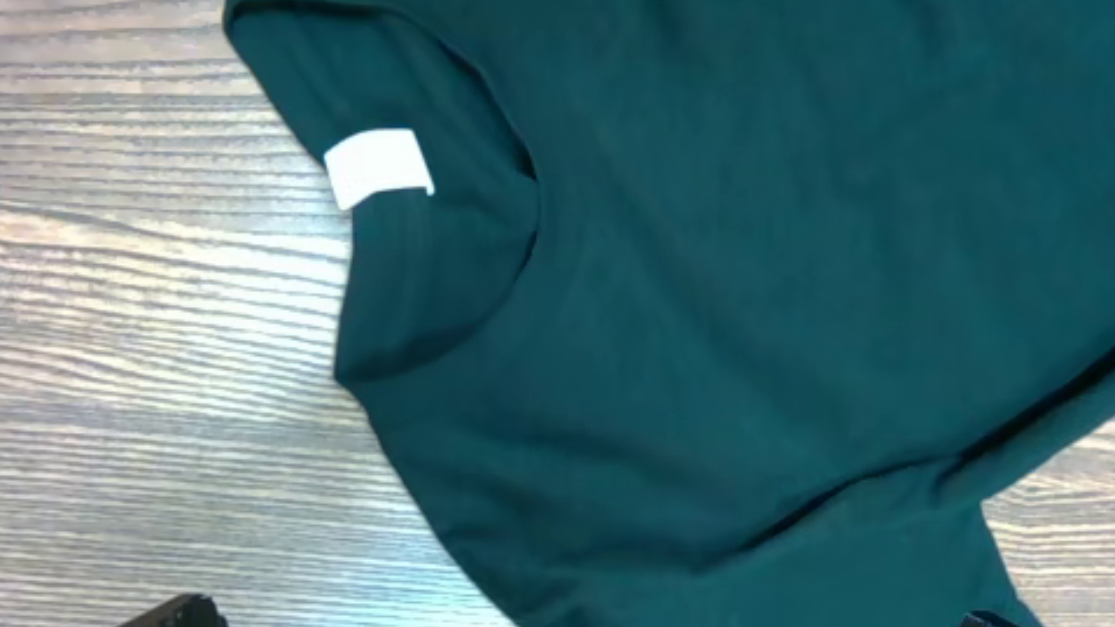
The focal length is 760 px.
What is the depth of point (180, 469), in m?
0.293
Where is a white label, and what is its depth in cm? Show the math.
Location: (379, 166)
Opposite edges: (329, 177), (422, 156)
Apparent span = sqrt((422 - 329)**2 + (177 - 156)**2) = 95 px
Real span ~ 3.8 cm
Distance = focal length * real span / apparent span = 760 * 3.8 / 95 = 30.4 cm
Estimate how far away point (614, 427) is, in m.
0.319
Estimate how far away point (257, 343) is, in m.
0.296
